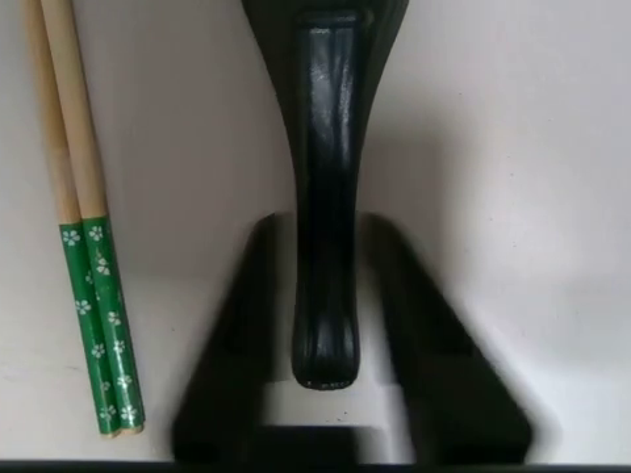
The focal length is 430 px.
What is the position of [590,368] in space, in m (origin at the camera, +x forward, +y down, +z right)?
(0.139, 0.042, 0.086)

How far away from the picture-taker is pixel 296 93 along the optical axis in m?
0.101

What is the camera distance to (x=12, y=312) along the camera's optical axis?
0.127 metres

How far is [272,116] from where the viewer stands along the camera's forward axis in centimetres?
11.9

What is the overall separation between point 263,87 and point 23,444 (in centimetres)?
14.2

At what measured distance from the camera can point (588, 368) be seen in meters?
0.139

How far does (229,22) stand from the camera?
11.3cm

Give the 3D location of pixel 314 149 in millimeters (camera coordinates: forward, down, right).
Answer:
(105, -21, 0)

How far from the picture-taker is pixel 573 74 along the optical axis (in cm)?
11.9

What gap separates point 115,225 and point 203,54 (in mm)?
55

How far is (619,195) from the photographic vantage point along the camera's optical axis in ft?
0.415

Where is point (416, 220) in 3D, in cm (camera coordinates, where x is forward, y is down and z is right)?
(12.7, -0.5, 2.9)

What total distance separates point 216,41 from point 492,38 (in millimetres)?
74

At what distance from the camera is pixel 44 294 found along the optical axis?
126mm

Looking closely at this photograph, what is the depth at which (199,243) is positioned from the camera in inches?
4.93

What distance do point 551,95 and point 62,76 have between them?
0.433 ft

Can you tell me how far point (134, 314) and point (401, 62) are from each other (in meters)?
0.107

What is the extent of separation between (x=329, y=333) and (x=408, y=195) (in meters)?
0.045
